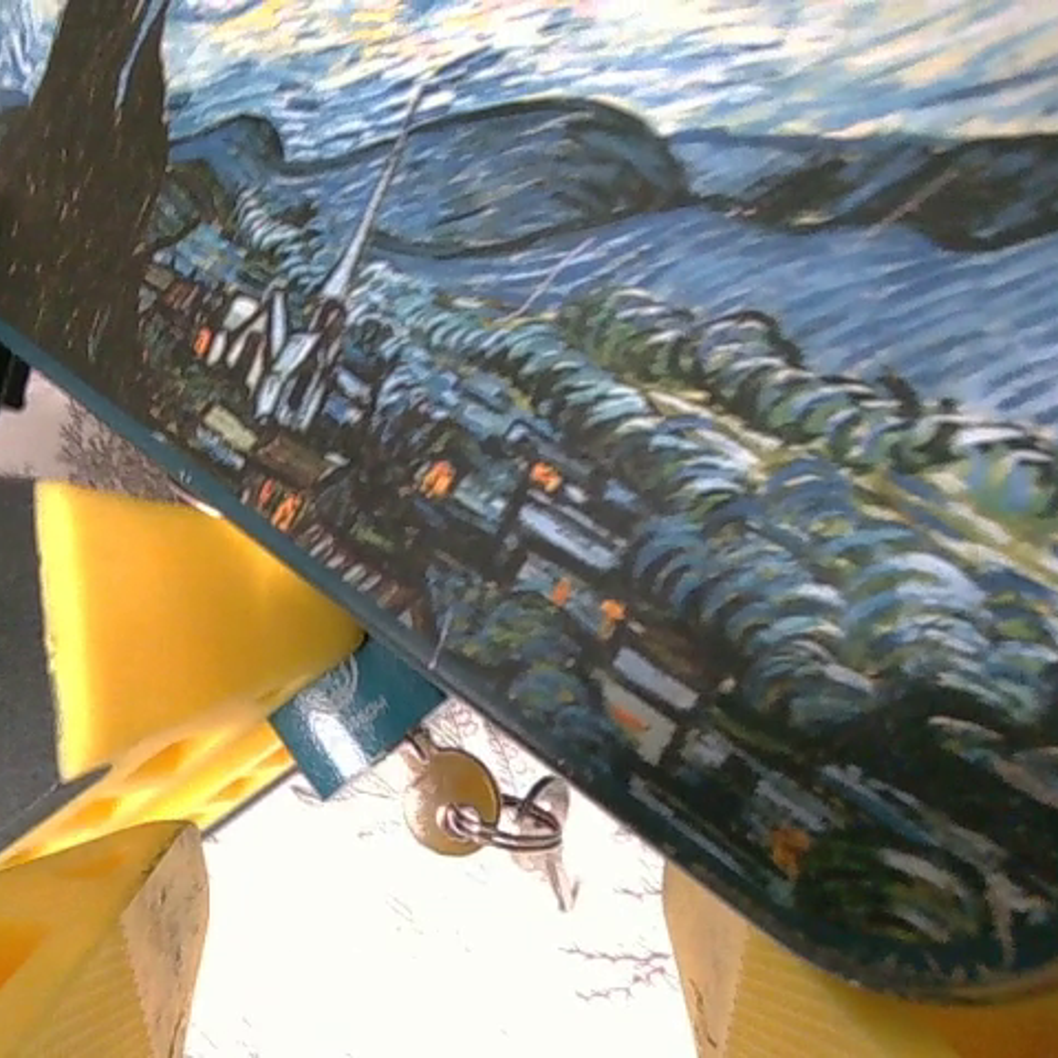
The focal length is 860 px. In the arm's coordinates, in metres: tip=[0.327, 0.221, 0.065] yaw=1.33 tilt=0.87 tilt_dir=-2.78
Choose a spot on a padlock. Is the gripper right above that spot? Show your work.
Padlock: at (355, 717)
Where the gripper would land: (620, 818)
Gap right in the image ≈ -0.016 m
Gap up in the image ≈ 0.016 m
Image right, in the arm's axes = (cos(yaw), sin(yaw)) = (cos(1.33), sin(1.33)) = (0.238, 0.971)
Image up, in the arm's axes = (-sin(yaw), cos(yaw)) = (-0.971, 0.238)
Move = gap right · image right + gap up · image up = -0.016 · (0.238, 0.971) + 0.016 · (-0.971, 0.238) = (-0.019, -0.012) m
Goal = tip + move = (0.327, 0.221) + (-0.019, -0.012) = (0.308, 0.209) m
Length of the move = √((-0.019)² + (-0.012)²) = 0.022 m
Lined up (within 0.02 m)? 0.022 ≥ 0.02, so no
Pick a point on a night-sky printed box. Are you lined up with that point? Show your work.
Night-sky printed box: at (642, 397)
Where the gripper would land: (620, 818)
Gap right in the image ≈ 0.035 m
Gap up in the image ≈ 0.037 m
Image right, in the arm's axes = (cos(yaw), sin(yaw)) = (cos(1.33), sin(1.33)) = (0.238, 0.971)
Image up, in the arm's axes = (-sin(yaw), cos(yaw)) = (-0.971, 0.238)
Move = gap right · image right + gap up · image up = 0.035 · (0.238, 0.971) + 0.037 · (-0.971, 0.238) = (-0.028, 0.043) m
Goal = tip + move = (0.327, 0.221) + (-0.028, 0.043) = (0.299, 0.264) m
Length of the move = √((-0.028)² + 0.043²) = 0.051 m
Lined up (within 0.02 m)? 0.051 ≥ 0.02, so no
